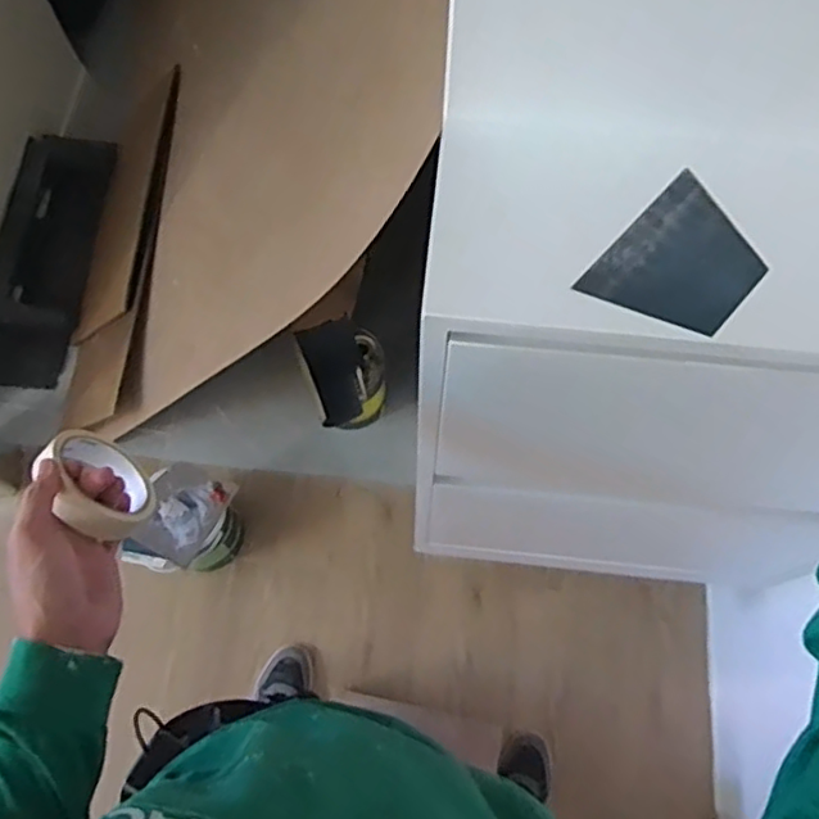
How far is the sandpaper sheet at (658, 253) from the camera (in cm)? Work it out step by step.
Edge pixels: (689, 169), (572, 290)
True size: about 12.7 cm
Size in pixels = sqrt((689 - 572)^2 + (290 - 169)^2) = 168 px
Focal length: about 750 px
Depth = focal length * true size / size in pixels = 750 * 12.7 / 168 = 56.7 cm
